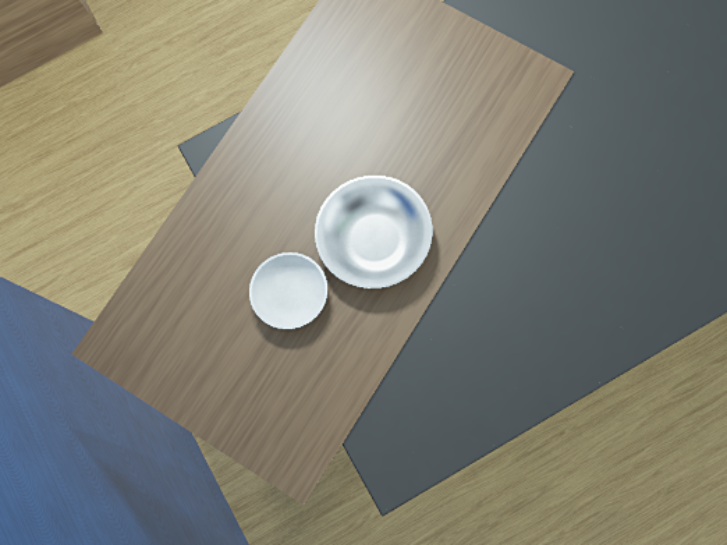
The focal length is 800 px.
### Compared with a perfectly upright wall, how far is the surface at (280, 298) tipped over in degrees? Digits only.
89

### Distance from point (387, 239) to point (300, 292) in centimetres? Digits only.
13.8

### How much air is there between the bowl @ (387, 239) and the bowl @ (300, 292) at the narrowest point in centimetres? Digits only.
1.0

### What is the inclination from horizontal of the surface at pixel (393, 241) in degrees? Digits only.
0

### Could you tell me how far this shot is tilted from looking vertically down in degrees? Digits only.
16

